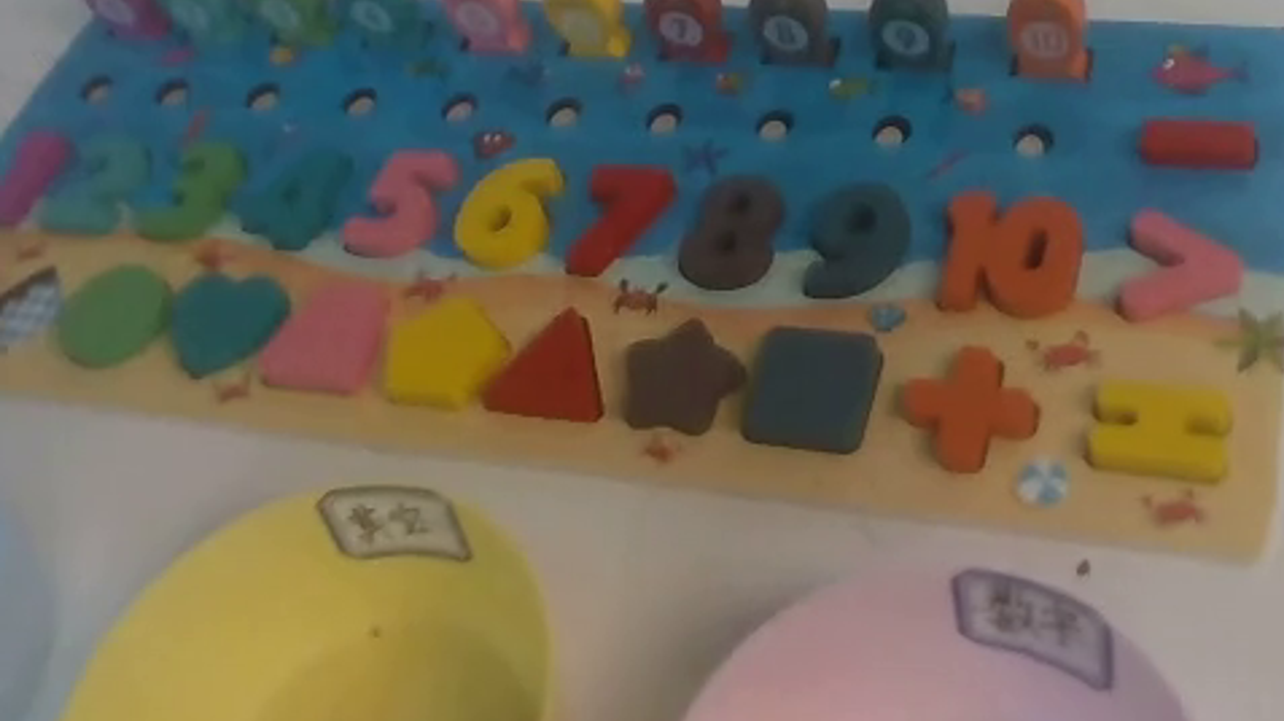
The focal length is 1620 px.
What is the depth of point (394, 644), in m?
0.423
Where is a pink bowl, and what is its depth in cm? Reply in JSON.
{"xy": [943, 700], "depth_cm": 38.4}
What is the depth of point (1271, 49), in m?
0.493
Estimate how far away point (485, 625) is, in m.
0.412
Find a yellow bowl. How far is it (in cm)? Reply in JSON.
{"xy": [300, 636], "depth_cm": 42.3}
